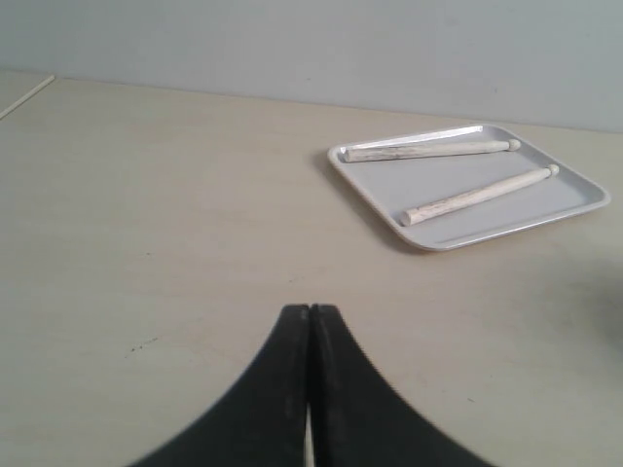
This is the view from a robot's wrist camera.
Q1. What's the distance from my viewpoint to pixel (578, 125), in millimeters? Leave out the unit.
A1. 675

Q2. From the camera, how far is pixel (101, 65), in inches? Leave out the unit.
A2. 26.0

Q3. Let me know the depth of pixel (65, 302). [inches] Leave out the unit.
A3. 13.5

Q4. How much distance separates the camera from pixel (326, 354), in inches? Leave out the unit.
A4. 3.6

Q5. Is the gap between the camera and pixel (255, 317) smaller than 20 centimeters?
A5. No

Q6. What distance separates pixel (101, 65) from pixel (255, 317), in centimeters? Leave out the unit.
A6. 48.6

